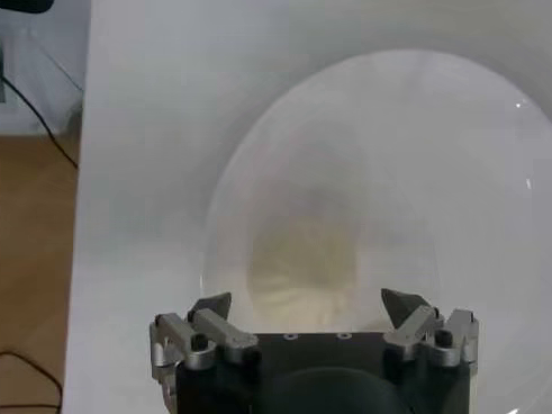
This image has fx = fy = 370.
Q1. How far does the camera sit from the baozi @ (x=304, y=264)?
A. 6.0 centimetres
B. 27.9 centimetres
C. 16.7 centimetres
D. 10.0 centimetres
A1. B.

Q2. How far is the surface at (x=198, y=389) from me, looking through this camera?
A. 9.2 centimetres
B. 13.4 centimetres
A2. B.

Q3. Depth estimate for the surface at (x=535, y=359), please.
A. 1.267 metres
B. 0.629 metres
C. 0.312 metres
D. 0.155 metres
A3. C.

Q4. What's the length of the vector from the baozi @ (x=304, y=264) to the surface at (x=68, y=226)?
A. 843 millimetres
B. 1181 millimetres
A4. A.

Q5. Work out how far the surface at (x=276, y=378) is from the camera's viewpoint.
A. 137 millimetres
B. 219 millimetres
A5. A.

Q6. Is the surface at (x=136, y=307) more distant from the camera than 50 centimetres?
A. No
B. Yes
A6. A.

